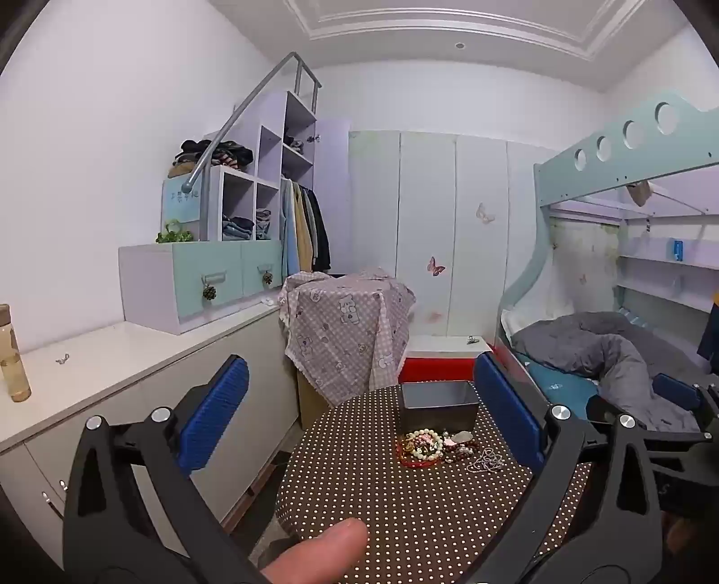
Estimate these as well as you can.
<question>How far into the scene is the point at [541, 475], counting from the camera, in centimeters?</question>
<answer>approx. 4.2 centimeters</answer>
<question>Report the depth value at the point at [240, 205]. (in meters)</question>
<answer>approx. 1.156 meters</answer>
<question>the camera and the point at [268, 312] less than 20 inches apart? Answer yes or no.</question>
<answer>no</answer>
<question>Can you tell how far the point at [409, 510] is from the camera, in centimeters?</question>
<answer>approx. 27.1 centimeters</answer>
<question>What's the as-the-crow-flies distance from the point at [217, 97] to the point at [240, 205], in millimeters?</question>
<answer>approx. 764 millimeters</answer>
